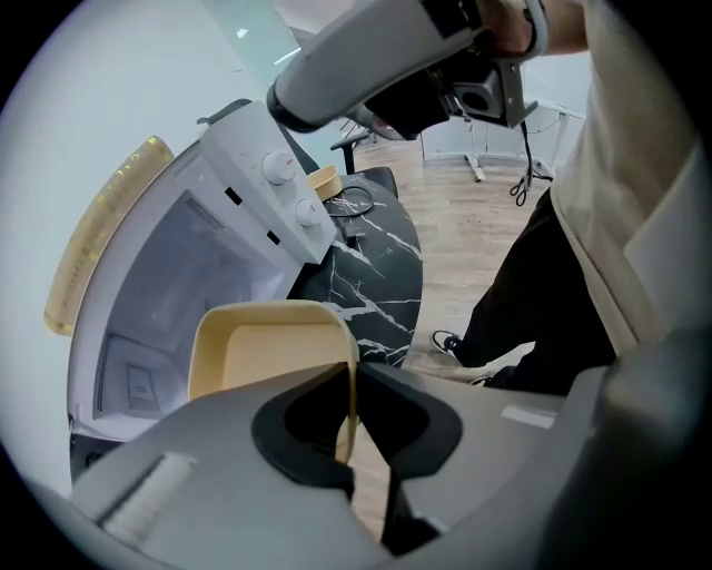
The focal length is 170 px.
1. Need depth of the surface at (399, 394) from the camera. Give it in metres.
The depth is 0.067 m.
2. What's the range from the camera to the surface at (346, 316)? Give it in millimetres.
About 247 mm.
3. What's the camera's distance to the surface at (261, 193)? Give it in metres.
Looks like 0.166 m.
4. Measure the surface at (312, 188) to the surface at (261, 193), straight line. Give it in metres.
Roughly 0.088 m in a straight line.
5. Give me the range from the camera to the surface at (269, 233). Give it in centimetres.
The surface at (269, 233) sits about 22.2 cm away.
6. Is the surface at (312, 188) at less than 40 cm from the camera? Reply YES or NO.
YES
